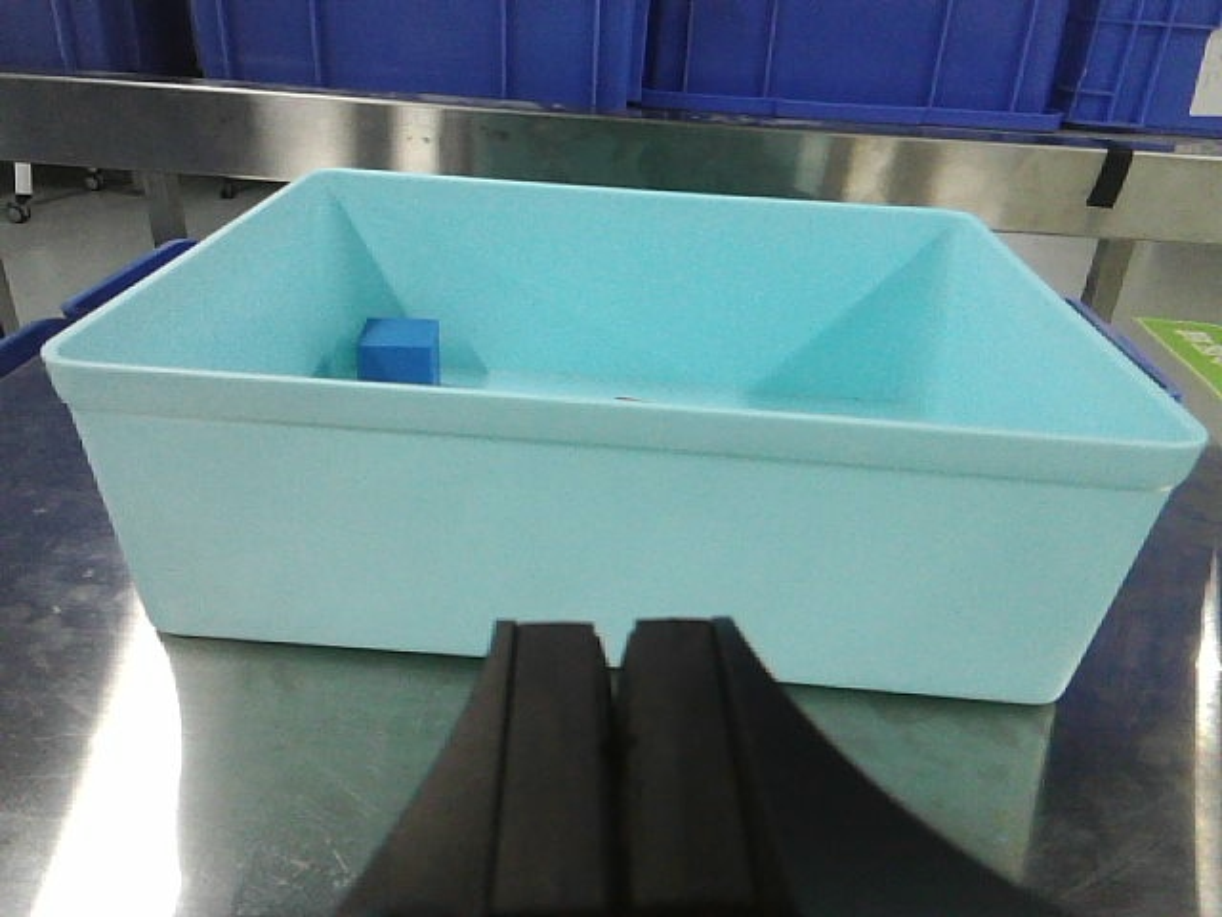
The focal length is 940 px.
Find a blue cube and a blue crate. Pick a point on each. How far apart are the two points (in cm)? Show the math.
Blue cube: pixel (396, 352), depth ~ 43.8 cm
Blue crate: pixel (902, 62), depth ~ 80.7 cm
Difference across the image ~ 44.3 cm
Depth difference = 80.7 - 43.8 = 36.9 cm
Total distance = sqrt(difference across the image**2 + depth difference**2) = sqrt(44.3**2 + 36.9**2) = 57.7 cm
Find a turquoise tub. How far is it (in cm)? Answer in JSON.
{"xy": [825, 425], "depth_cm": 25.3}
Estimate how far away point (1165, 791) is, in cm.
27.3
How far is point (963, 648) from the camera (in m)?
0.292
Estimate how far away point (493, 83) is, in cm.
69.5
